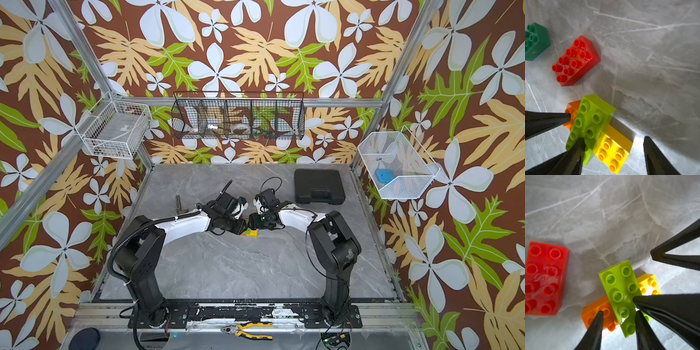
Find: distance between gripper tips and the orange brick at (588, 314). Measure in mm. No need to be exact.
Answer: 33 mm
